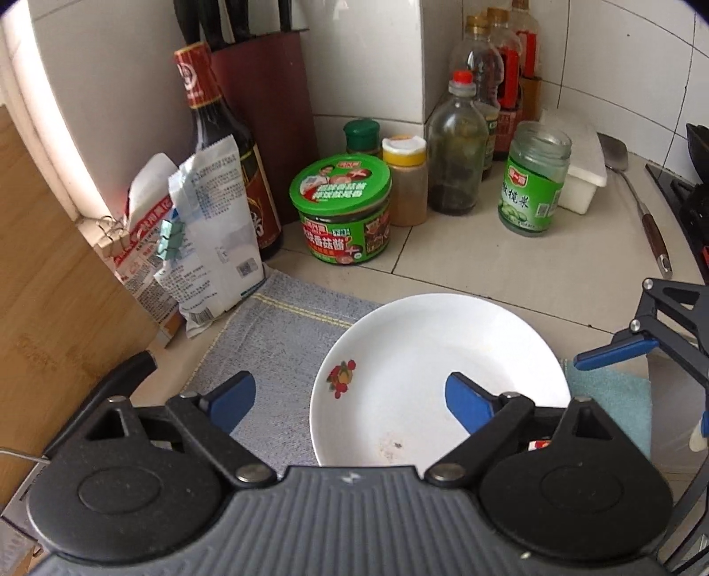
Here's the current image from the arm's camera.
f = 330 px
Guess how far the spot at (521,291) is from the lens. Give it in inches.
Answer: Estimated at 12.1 inches.
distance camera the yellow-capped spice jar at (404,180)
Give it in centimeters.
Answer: Looks like 33.5 centimeters.
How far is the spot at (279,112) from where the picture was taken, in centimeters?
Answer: Estimated at 30.9 centimeters.
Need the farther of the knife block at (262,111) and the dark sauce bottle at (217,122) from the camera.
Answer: The knife block is more distant.
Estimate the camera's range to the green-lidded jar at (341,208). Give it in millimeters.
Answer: About 287 millimeters from the camera.
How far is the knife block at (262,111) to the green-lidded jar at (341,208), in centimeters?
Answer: It's about 14.0 centimeters.
